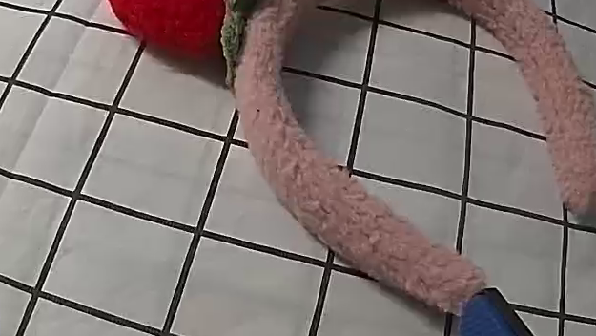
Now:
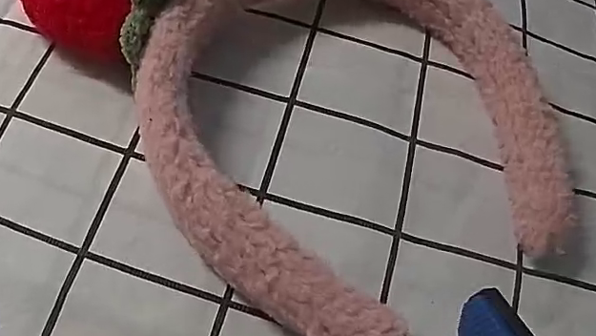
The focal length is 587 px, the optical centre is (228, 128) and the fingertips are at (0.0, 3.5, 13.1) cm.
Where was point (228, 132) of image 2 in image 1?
[312, 118]
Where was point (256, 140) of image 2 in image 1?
[337, 124]
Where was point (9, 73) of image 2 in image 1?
[105, 73]
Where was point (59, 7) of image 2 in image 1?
[156, 11]
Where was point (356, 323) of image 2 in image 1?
[445, 273]
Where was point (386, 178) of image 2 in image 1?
[451, 151]
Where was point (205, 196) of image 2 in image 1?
[313, 174]
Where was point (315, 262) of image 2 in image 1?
[407, 225]
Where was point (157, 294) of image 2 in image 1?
[270, 263]
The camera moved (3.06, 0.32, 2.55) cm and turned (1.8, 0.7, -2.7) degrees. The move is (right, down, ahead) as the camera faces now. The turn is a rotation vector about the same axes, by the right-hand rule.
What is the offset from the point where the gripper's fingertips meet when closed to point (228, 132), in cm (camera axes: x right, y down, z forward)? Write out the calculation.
In image 1: (312, 118)
Lens distortion: small
With the camera's turn undone = (312, 118) rotated by (-1.8, -0.7, 2.7) degrees = (305, 140)
Parallax in x = 305 − 228 = 77 px
Pixels from centre = 305 − 228 = 77 px
Depth = (focal length × move right − pixels from centre × move ahead) / parallax = (587 × 3.06 − 77 × 2.55) / 77 = (1796.22 − 196.35) / 77 = 1599.87 / 77 = 20.8 cm
Right of the camera = (x − centre x) × depth / focal length = (228 − 228) × 20.8 / 587 = 0.0 cm
Down from the camera = (y − centre y) × depth / focal length = (132 − 128) × 20.8 / 587 = 0.1 cm
From the fingertips = (right, down, depth) − fingertips = (0.0, 0.1, 20.8) − (0.0, 3.5, 13.1) = (0.0, -3.4, 7.7) cm
If I closed now, would that point be between the fingertips? no
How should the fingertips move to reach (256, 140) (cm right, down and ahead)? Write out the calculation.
In image 1: (337, 124)
Lens distortion: small
With the camera's turn undone = (337, 124) rotated by (-1.8, -0.7, 2.7) degrees = (329, 147)
Parallax in x = 329 − 256 = 73 px
Pixels from centre = 329 − 228 = 101 px
Depth = (focal length × move right − pixels from centre × move ahead) / parallax = (587 × 3.06 − 101 × 2.55) / 73 = (1796.22 − 257.55) / 73 = 1538.67 / 73 = 21.1 cm
Right of the camera = (x − centre x) × depth / focal length = (256 − 228) × 21.1 / 587 = 1.0 cm
Down from the camera = (y − centre y) × depth / focal length = (140 − 128) × 21.1 / 587 = 0.4 cm
From the fingertips = (right, down, depth) − fingertips = (1.0, 0.4, 21.1) − (0.0, 3.5, 13.1) = (1.0, -3.1, 8.0) cm
If I closed now, would that point be between the fingertips? no
